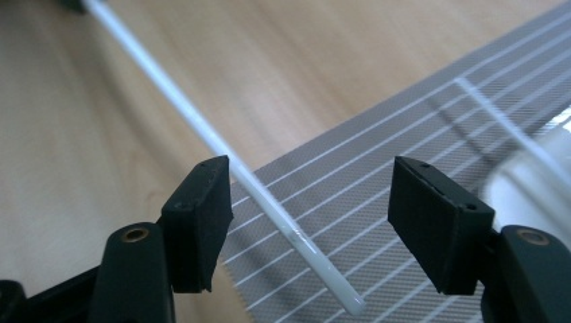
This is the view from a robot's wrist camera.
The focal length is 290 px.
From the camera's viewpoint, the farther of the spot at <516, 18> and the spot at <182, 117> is the spot at <516, 18>.
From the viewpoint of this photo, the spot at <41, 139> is 18.4 centimeters away.
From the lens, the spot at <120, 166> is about 17.7 centimeters away.
